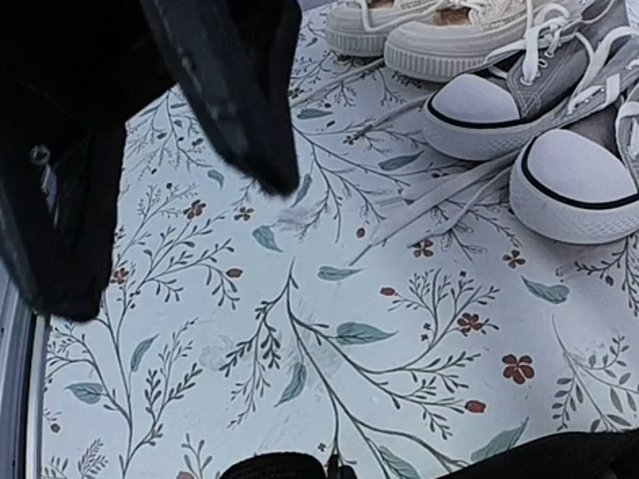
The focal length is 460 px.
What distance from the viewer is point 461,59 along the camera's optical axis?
0.354 meters

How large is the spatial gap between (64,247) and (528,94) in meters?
0.301

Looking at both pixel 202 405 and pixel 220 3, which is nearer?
pixel 220 3

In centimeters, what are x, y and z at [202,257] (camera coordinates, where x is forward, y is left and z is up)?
(31.1, 8.0, -1.2)

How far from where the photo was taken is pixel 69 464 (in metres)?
0.222

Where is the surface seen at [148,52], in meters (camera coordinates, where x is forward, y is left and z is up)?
(0.115, 0.047, 0.052)

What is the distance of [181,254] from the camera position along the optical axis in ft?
1.043

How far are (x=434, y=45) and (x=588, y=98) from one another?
0.147m

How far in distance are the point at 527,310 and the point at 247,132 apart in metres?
0.211

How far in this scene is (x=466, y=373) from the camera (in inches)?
8.33

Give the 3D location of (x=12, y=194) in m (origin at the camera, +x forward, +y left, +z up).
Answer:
(0.063, 0.049, 0.007)

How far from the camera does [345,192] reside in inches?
12.58

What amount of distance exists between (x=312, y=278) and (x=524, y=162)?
141 millimetres

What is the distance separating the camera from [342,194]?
31.9 centimetres

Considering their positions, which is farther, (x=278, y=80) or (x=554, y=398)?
(x=554, y=398)

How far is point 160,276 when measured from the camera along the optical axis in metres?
0.309

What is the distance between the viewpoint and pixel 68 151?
0.341ft

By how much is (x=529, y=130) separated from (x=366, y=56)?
22.4 cm

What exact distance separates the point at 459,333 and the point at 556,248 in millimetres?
81

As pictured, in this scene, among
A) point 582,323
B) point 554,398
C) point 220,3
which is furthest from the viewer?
point 582,323

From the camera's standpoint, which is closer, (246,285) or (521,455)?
(521,455)

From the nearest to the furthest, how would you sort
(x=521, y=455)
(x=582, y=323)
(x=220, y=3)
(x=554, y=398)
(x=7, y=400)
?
(x=220, y=3)
(x=521, y=455)
(x=554, y=398)
(x=582, y=323)
(x=7, y=400)

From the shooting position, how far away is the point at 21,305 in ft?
1.091
